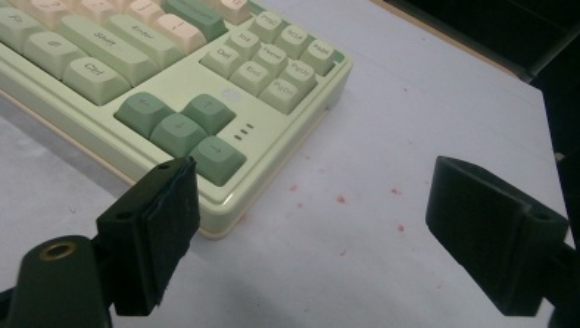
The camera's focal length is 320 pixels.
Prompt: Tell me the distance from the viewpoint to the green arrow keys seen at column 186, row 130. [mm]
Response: ~134 mm

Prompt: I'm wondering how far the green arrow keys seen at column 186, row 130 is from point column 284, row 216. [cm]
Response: ~6.3 cm

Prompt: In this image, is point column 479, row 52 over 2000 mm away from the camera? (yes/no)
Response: no

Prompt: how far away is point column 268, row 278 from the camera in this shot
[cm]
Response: ~13.6 cm

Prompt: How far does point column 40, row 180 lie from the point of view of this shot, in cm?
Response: ~13.2 cm

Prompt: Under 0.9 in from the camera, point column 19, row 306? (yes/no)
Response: no

